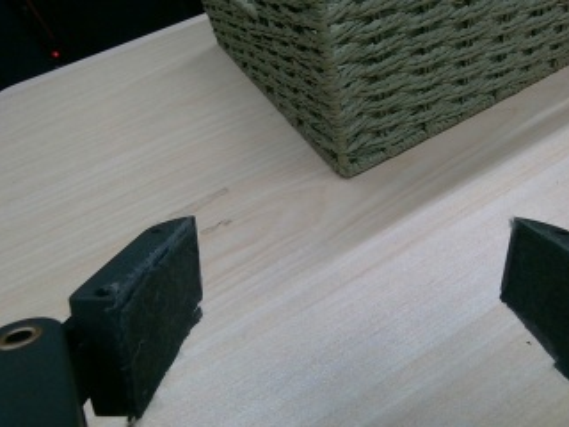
1. Tell me the depth offset from point (297, 401) to point (280, 298). [cm] Number only.
3.3
2. Is the basket at (438, 72) at less than 10 cm from the camera? Write 1 for yes and 0 for no.
0
3. Guess how far point (240, 191) is from the lens. [cm] Number only.
24.5
4. Depth check: which is nearer the camera, point (336, 223) or point (84, 338)?
point (84, 338)
5. Point (297, 274) is how far from the camera (cm)? Number only.
19.5
